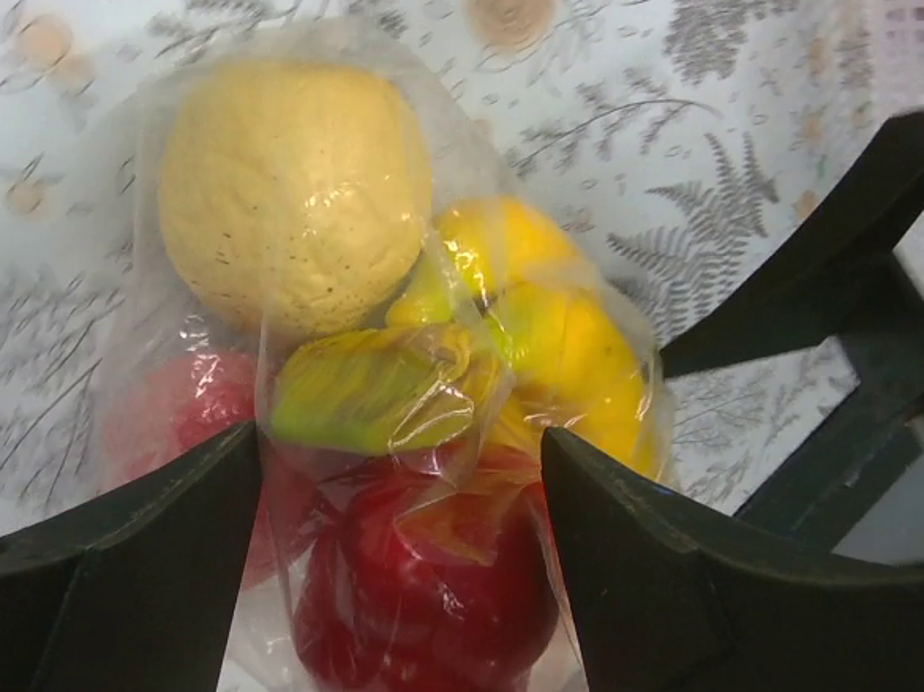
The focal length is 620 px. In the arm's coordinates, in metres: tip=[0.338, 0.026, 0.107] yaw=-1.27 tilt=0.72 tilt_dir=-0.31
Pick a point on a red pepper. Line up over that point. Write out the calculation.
Red pepper: pixel (420, 634)
Where the gripper would land: (400, 437)
Error right in the image ≈ -0.014 m (as if seen from straight overhead; perspective puts the point's pixel right of the landing spot)
Error up in the image ≈ -0.023 m
Image right, in the arm's axes = (cos(yaw), sin(yaw)) = (cos(-1.27), sin(-1.27)) = (0.296, -0.955)
Image up, in the arm's axes = (-sin(yaw), cos(yaw)) = (0.955, 0.296)
Move = error right * image right + error up * image up = -0.014 * (0.296, -0.955) + (-0.023) * (0.955, 0.296) = (-0.026, 0.007) m
Target = tip + move = (0.338, 0.026) + (-0.026, 0.007) = (0.312, 0.033) m
Length of the move = sqrt((-0.026)^2 + 0.007^2) = 0.027 m
Lined up already (within 0.02 m)? 0.027 >= 0.02, so no
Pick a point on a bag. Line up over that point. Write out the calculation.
Bag: pixel (349, 285)
Where the gripper would land: (400, 437)
Error right in the image ≈ -0.005 m
Error up in the image ≈ 0.034 m
Image right, in the arm's axes = (cos(yaw), sin(yaw)) = (cos(-1.27), sin(-1.27)) = (0.296, -0.955)
Image up, in the arm's axes = (-sin(yaw), cos(yaw)) = (0.955, 0.296)
Move = error right * image right + error up * image up = -0.005 * (0.296, -0.955) + 0.034 * (0.955, 0.296) = (0.031, 0.015) m
Target = tip + move = (0.338, 0.026) + (0.031, 0.015) = (0.369, 0.041) m
Length of the move = sqrt(0.031^2 + 0.015^2) = 0.034 m
Lined up already (within 0.02 m)? 0.034 >= 0.02, so no
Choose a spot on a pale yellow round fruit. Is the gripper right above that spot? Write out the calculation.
Pale yellow round fruit: pixel (297, 174)
Where the gripper would land: (400, 437)
Error right in the image ≈ -0.016 m
Error up in the image ≈ 0.060 m
Image right, in the arm's axes = (cos(yaw), sin(yaw)) = (cos(-1.27), sin(-1.27)) = (0.296, -0.955)
Image up, in the arm's axes = (-sin(yaw), cos(yaw)) = (0.955, 0.296)
Move = error right * image right + error up * image up = -0.016 * (0.296, -0.955) + 0.060 * (0.955, 0.296) = (0.053, 0.033) m
Target = tip + move = (0.338, 0.026) + (0.053, 0.033) = (0.391, 0.059) m
Length of the move = sqrt(0.053^2 + 0.033^2) = 0.062 m
Lined up (within 0.02 m)? 0.062 >= 0.02, so no
